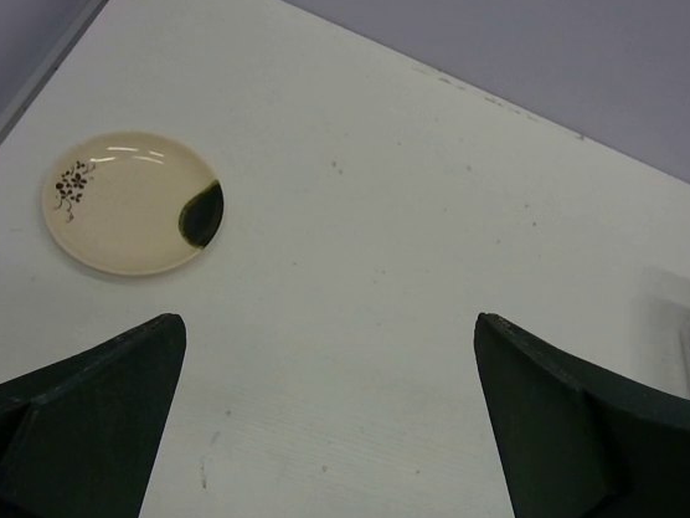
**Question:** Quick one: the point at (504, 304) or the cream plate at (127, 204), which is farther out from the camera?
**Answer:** The point at (504, 304).

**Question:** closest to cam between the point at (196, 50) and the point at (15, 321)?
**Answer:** The point at (15, 321).

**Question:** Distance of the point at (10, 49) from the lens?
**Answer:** Approx. 46.1 centimeters.

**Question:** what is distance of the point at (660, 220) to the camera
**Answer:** Approx. 69.3 centimeters.

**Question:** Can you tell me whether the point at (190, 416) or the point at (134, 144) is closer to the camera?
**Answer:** The point at (190, 416).

